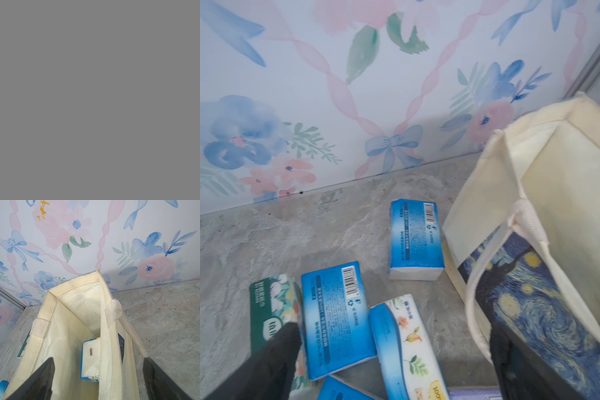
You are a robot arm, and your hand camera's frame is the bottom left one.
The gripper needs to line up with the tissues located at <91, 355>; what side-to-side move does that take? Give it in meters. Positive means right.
-0.030
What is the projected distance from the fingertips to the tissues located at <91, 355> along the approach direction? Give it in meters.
0.154
